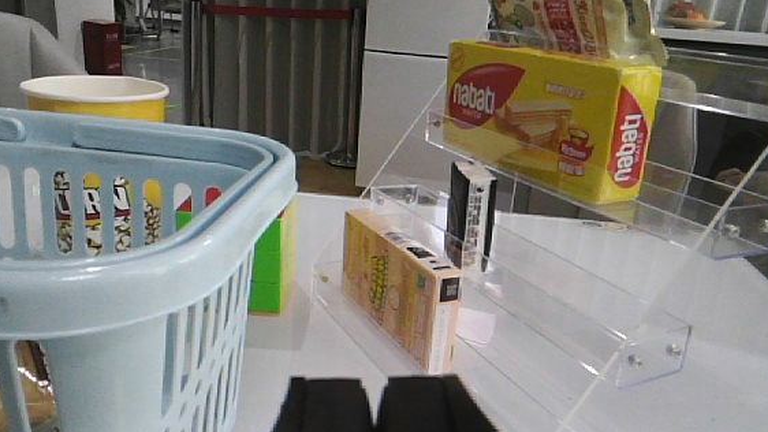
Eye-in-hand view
Where along the depth axis is the yellow box at pixel (x=565, y=120), counting from the camera? Round it. -> Roughly 47 centimeters.
Please work out how wide the yellow box at pixel (x=565, y=120) is. Round it. -> Around 9 centimeters, I'd say.
